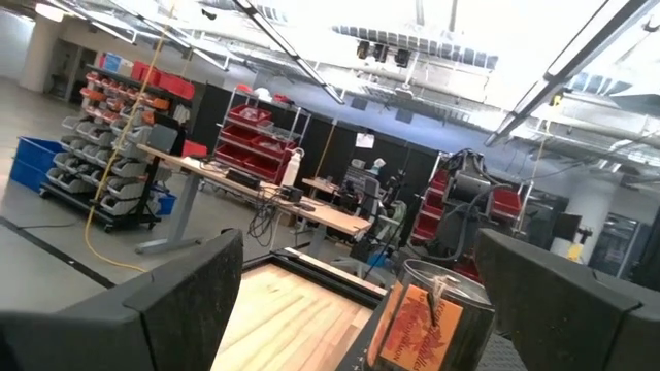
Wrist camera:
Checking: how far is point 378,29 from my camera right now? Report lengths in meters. Depth: 3.491 m.
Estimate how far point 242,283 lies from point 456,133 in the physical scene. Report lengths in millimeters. Close to 4187 mm.
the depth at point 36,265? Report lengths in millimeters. Somewhere near 1772 mm.
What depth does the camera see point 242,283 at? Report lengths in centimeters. Roughly 66.9 cm from the viewpoint.
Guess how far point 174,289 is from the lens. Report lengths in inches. That's 2.7 in.
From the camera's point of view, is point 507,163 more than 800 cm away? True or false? false
